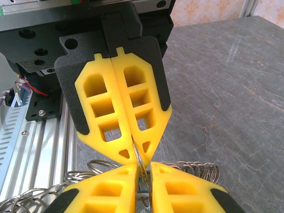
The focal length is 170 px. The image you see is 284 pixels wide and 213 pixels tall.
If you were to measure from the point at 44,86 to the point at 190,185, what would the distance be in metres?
0.405

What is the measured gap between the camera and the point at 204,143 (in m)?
0.309

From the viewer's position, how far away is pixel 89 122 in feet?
0.280

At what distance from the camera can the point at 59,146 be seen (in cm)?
32.0

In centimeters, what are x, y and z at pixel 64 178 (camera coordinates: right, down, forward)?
(-12.6, 11.7, 27.3)

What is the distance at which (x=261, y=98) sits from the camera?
0.379 m

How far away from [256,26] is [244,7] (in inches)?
6.42

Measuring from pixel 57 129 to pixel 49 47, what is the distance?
0.294 m

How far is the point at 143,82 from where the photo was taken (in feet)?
0.320

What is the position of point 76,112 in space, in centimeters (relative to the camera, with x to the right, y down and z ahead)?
(-3.3, 0.4, 8.4)

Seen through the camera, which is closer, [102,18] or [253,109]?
[102,18]

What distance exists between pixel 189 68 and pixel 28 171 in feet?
1.369

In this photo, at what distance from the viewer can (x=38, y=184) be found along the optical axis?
0.895 feet

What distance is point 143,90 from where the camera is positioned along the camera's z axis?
0.306 feet

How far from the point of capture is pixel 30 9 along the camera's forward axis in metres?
0.082

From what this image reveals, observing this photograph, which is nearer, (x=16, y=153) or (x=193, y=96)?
(x=16, y=153)

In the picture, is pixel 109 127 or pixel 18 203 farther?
pixel 18 203
